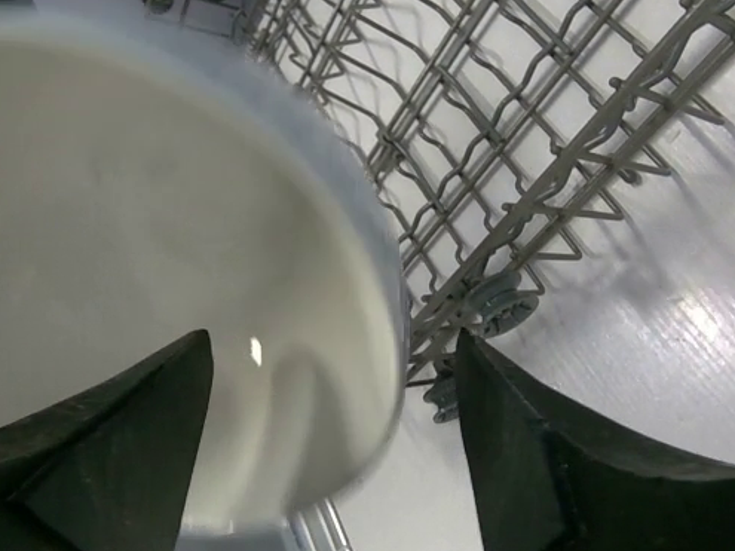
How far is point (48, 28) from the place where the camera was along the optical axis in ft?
0.329

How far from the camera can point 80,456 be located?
78 mm

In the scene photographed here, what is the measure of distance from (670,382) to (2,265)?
0.272 m

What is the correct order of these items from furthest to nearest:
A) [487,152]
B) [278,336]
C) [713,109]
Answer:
[487,152] → [713,109] → [278,336]

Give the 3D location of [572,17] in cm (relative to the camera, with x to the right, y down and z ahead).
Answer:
(10.6, -13.4, 30.3)

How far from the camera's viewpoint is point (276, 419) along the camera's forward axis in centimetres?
14.9

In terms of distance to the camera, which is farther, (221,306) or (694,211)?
(694,211)

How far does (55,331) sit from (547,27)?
0.913 feet

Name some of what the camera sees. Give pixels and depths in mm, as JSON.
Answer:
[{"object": "rack", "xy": [533, 98], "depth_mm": 325}]

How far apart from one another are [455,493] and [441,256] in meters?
0.153

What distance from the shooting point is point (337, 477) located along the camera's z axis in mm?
137

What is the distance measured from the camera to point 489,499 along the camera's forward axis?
0.362ft

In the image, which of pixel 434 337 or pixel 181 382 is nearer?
pixel 181 382

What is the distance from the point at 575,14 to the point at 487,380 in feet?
0.857

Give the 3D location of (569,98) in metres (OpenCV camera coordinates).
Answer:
(0.106, -0.093, 0.308)

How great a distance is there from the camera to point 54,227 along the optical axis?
0.146 metres

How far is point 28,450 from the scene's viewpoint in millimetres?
72

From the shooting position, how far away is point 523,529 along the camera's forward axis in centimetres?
8.8
